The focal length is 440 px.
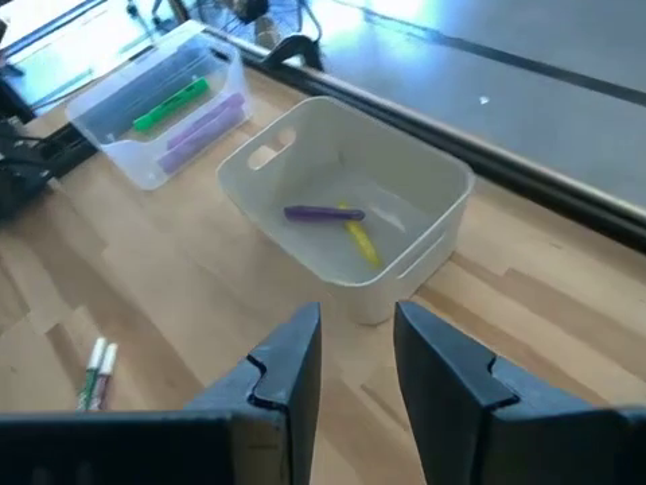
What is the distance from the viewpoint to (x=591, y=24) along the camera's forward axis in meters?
1.944

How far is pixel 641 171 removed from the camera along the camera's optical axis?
1.431m

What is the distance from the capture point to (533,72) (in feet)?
6.052

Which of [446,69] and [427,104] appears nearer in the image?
[427,104]

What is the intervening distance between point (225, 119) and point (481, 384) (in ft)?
1.741

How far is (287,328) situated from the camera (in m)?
0.088

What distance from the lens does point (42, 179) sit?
55.8cm

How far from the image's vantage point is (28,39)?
2.983m

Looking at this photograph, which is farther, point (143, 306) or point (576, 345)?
point (143, 306)

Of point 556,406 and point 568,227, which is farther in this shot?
point 568,227

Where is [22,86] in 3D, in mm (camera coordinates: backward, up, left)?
(-2697, 972, 1881)

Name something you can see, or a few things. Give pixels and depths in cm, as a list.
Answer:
- green marker (172, 104): 60.6 cm
- purple marker (318, 213): 43.0 cm

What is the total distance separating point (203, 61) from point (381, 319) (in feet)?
1.531

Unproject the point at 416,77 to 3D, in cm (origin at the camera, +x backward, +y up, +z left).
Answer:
(-200.3, 75.6, -42.9)

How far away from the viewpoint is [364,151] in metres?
0.429

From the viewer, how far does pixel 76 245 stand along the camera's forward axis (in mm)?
497

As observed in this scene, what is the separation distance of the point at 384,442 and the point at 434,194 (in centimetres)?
20.5

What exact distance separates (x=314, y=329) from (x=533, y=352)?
11.51 inches
